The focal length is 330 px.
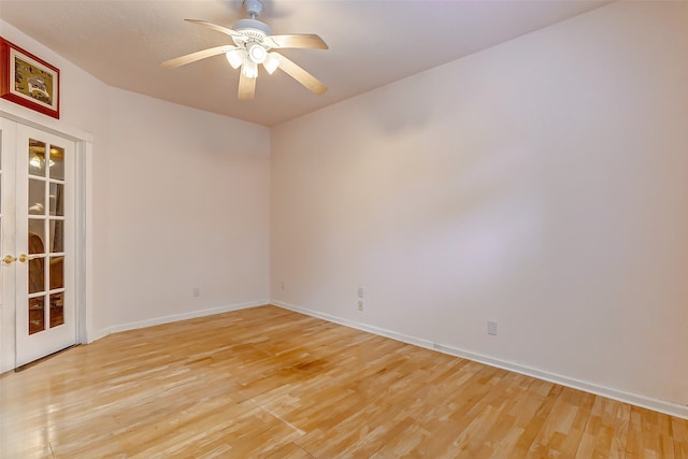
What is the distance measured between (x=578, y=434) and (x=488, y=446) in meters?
0.58

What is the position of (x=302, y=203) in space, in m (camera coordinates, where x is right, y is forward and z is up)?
(-0.60, 4.70, 0.37)

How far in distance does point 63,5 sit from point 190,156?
2157mm

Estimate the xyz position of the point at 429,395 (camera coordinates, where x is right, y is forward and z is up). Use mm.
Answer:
(617, 2357, -1195)

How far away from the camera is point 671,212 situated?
212 centimetres

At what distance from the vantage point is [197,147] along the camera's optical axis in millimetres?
4441

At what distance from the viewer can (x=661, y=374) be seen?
215cm

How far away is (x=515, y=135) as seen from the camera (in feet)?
9.04

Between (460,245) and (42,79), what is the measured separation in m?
3.97

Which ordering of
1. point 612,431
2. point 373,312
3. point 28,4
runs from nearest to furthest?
point 612,431, point 28,4, point 373,312

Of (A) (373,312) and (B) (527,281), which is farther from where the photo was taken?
(A) (373,312)

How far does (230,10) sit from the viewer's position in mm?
2375

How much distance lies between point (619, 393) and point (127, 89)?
17.8 ft

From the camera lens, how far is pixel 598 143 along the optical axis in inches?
93.4

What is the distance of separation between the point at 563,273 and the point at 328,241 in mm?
2630

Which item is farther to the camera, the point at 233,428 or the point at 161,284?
the point at 161,284

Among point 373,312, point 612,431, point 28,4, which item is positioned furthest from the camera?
point 373,312

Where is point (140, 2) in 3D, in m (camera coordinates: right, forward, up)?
(-1.42, 2.28, 1.58)

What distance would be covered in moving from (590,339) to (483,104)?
208 centimetres

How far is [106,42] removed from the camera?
9.07 feet

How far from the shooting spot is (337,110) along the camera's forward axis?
4.20 metres

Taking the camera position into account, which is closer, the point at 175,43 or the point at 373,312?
the point at 175,43

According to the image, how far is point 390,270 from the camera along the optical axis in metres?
3.63
